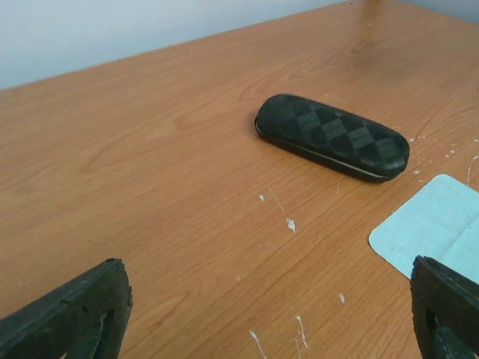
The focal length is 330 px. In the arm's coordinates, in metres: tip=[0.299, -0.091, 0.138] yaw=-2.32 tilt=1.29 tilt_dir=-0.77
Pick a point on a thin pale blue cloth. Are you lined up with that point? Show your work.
Thin pale blue cloth: at (448, 223)
Where the gripper would land if lowered straight down: below the picture
Error right in the picture ≈ 0.167 m
Error up in the picture ≈ 0.132 m
Picture right, in the arm's axes = (cos(yaw), sin(yaw)) = (cos(-2.32), sin(-2.32)) = (-0.681, -0.732)
Picture up, in the arm's axes = (-sin(yaw), cos(yaw)) = (0.732, -0.681)
Move = error right * picture right + error up * picture up = 0.167 * (-0.681, -0.732) + 0.132 * (0.732, -0.681) = (-0.017, -0.212) m
Target = tip + move = (0.299, -0.091) + (-0.017, -0.212) = (0.282, -0.303) m
Distance to move = sqrt((-0.017)^2 + (-0.212)^2) = 0.213 m
Lined up (within 0.02 m)? 0.213 >= 0.02, so no
